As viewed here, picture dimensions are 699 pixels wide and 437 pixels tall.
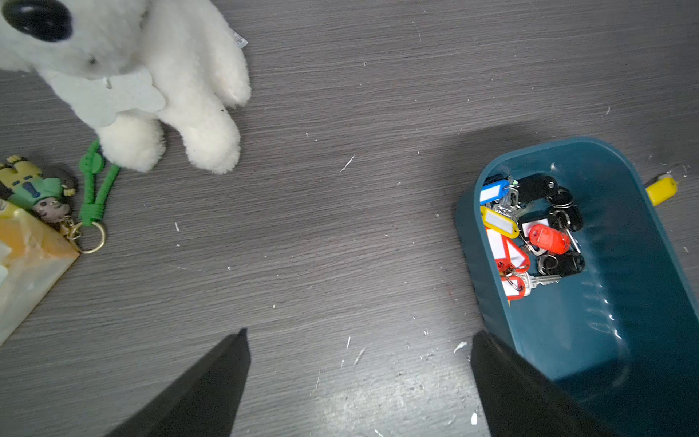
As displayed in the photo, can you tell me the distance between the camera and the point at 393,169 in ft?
0.913

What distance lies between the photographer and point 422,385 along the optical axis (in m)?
0.237

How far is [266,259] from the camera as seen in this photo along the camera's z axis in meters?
0.250

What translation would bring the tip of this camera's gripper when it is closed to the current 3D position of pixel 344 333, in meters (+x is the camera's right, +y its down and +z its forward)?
(-0.010, 0.062, 0.146)

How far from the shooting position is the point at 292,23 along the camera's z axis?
0.308 meters

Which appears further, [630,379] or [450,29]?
[450,29]

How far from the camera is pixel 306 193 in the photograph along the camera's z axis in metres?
0.266

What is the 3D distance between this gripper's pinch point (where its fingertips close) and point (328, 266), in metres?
0.159

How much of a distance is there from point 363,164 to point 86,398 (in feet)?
1.077

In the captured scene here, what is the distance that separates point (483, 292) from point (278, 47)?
1.130ft

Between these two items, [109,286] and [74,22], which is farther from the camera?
[109,286]

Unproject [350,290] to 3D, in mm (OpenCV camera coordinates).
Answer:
(-4, 75, 249)

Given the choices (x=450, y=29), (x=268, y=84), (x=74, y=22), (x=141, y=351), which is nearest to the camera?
(x=74, y=22)

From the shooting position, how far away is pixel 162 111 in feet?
0.671

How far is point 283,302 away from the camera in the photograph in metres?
0.243

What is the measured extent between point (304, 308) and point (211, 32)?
0.261 meters

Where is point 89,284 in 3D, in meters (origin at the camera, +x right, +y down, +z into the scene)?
(-0.255, 0.066, 0.234)

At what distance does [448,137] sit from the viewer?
0.953 feet

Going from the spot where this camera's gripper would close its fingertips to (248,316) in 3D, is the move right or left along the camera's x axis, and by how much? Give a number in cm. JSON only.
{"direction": "left", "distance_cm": 10.4}

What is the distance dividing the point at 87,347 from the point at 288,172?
23.8cm

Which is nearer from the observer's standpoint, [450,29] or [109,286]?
[109,286]

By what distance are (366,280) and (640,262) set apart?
25.8 cm

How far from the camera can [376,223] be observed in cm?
26.5

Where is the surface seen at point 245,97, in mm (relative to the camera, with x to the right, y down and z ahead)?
(-121, -118, 271)

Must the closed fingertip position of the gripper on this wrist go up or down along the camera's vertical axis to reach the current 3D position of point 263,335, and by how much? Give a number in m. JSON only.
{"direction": "down", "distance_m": 0.062}

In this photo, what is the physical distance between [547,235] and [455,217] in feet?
0.318

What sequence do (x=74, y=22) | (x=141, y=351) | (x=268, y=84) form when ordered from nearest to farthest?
(x=74, y=22) < (x=141, y=351) < (x=268, y=84)
